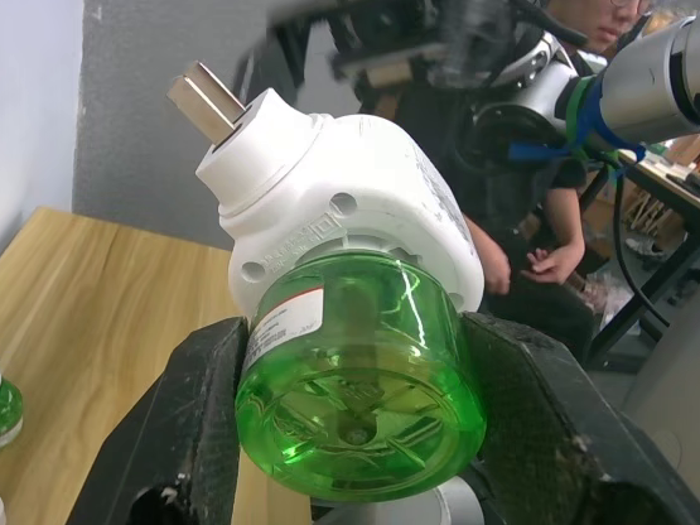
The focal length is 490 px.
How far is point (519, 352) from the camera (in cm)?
7.4
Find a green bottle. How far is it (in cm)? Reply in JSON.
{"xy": [357, 399], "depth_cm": 8.0}
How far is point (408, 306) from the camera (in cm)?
8.4
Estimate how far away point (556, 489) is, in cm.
6.2
